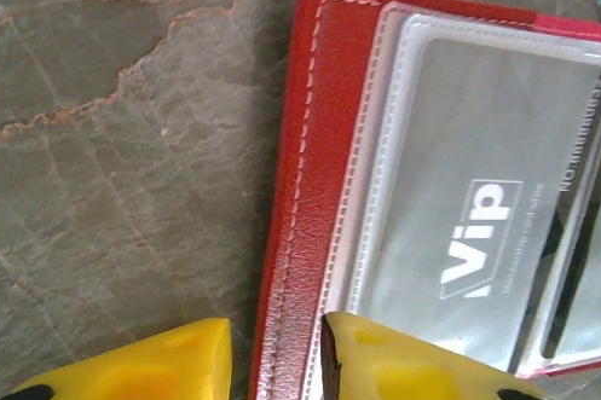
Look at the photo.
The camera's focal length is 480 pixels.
In gripper-forward terms, how far away is the red card holder at (333, 47) from the tips?
15 mm.

left/right + up/down from the gripper axis to the red card holder at (333, 47)
10 mm to the right / 54 mm up.

